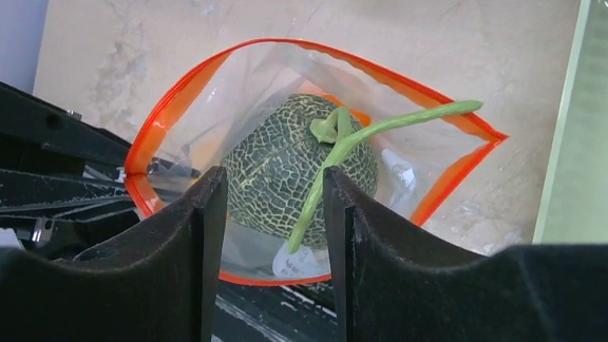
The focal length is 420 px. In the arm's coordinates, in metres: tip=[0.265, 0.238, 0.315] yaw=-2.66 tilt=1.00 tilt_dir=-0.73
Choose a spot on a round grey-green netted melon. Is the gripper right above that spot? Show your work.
Round grey-green netted melon: pixel (273, 166)
Where the gripper would land: (420, 147)
Error right in the image ≈ -0.028 m
Error up in the image ≈ -0.002 m
Image right, in the arm's axes = (cos(yaw), sin(yaw)) = (cos(-2.66), sin(-2.66)) = (-0.886, -0.463)
Image up, in the arm's axes = (-sin(yaw), cos(yaw)) = (0.463, -0.886)
Move = error right × image right + error up × image up = -0.028 × (-0.886, -0.463) + (-0.002) × (0.463, -0.886) = (0.024, 0.015) m
New position = tip + move = (0.265, 0.238) + (0.024, 0.015) = (0.289, 0.253) m
Distance to move = √(0.024² + 0.015²) = 0.028 m
Lined up (within 0.02 m)? 0.028 ≥ 0.02, so no
